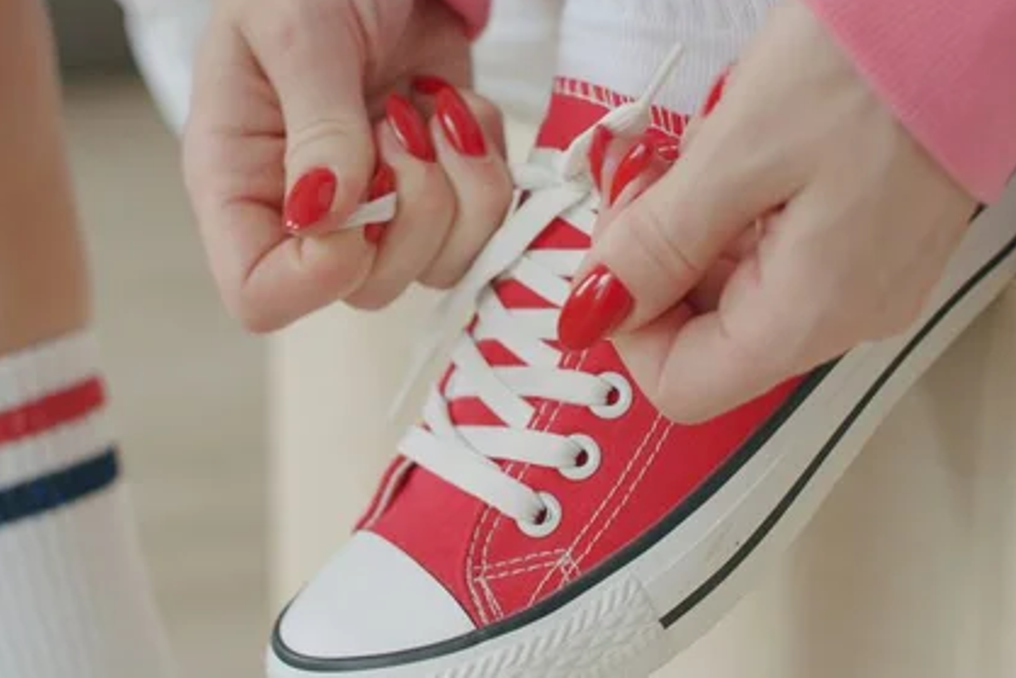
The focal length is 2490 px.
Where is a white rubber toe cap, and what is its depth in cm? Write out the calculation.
Location: (370, 606)
Opposite edges: (283, 616), (453, 599)
Apparent size = sqrt((453 - 283)^2 + (616 - 599)^2) = 171 px
Actual size: about 5.0 cm
Depth = focal length * actual size / apparent size = 2490 * 5.0 / 171 = 72.8 cm
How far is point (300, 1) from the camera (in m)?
0.765
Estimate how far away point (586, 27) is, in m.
0.753
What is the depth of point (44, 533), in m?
0.834
